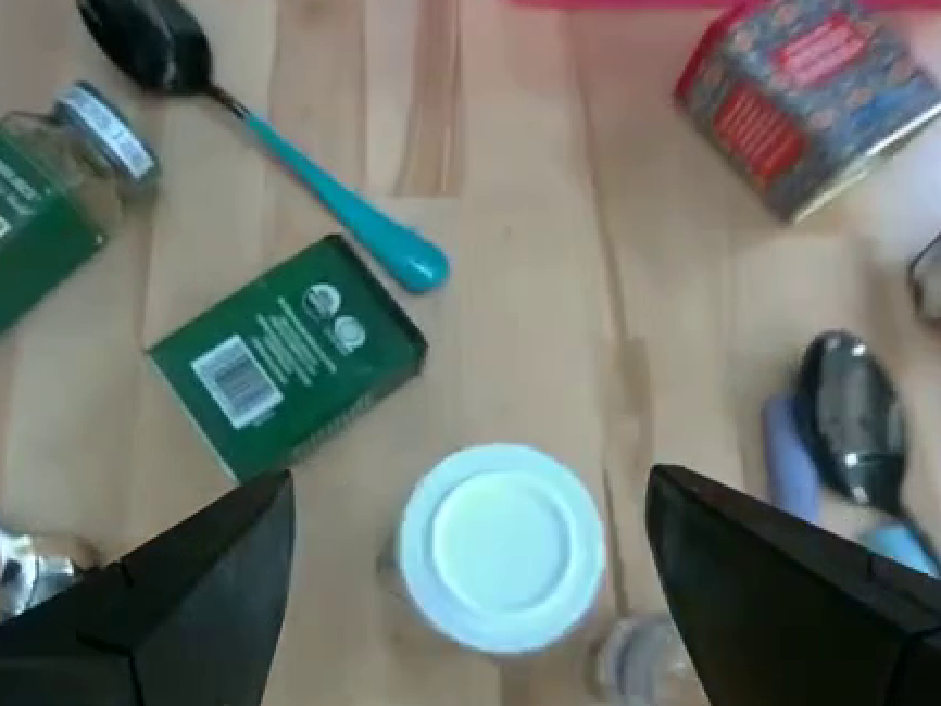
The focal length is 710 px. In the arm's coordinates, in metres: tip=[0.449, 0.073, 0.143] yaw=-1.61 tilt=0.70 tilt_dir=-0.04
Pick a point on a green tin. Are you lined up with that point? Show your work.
Green tin: at (290, 355)
Where the gripper would land if it went straight down: (471, 545)
Error right in the image ~ -0.056 m
Error up in the image ~ 0.073 m
Image right, in the arm's axes = (cos(yaw), sin(yaw)) = (cos(-1.61), sin(-1.61)) = (-0.039, -0.999)
Image up, in the arm's axes = (-sin(yaw), cos(yaw)) = (0.999, -0.039)
Move = error right * image right + error up * image up = -0.056 * (-0.039, -0.999) + 0.073 * (0.999, -0.039) = (0.075, 0.053) m
Target = tip + move = (0.449, 0.073) + (0.075, 0.053) = (0.524, 0.126) m
Length of the move = sqrt(0.075**2 + 0.053**2) = 0.092 m
Lined up (within 0.02 m)? 0.092 >= 0.02, so no
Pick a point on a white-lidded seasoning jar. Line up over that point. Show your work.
White-lidded seasoning jar: at (503, 541)
Where the gripper would land if it went straight down: (471, 545)
Error right in the image ~ 0.007 m
Error up in the image ~ 0.001 m
Image right, in the arm's axes = (cos(yaw), sin(yaw)) = (cos(-1.61), sin(-1.61)) = (-0.039, -0.999)
Image up, in the arm's axes = (-sin(yaw), cos(yaw)) = (0.999, -0.039)
Move = error right * image right + error up * image up = 0.007 * (-0.039, -0.999) + 0.001 * (0.999, -0.039) = (0.001, -0.007) m
Target = tip + move = (0.449, 0.073) + (0.001, -0.007) = (0.450, 0.066) m
Length of the move = sqrt(0.001**2 + (-0.007)**2) = 0.007 m
Lined up before the move (within 0.02 m)? 0.007 < 0.02, so yes
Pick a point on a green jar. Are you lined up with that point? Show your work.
Green jar: at (3, 207)
Where the gripper would land if it went straight down: (471, 545)
Error right in the image ~ -0.154 m
Error up in the image ~ 0.119 m
Image right, in the arm's axes = (cos(yaw), sin(yaw)) = (cos(-1.61), sin(-1.61)) = (-0.039, -0.999)
Image up, in the arm's axes = (-sin(yaw), cos(yaw)) = (0.999, -0.039)
Move = error right * image right + error up * image up = -0.154 * (-0.039, -0.999) + 0.119 * (0.999, -0.039) = (0.125, 0.149) m
Target = tip + move = (0.449, 0.073) + (0.125, 0.149) = (0.574, 0.222) m
Length of the move = sqrt(0.125**2 + 0.149**2) = 0.194 m
Lined up (within 0.02 m)? 0.194 >= 0.02, so no
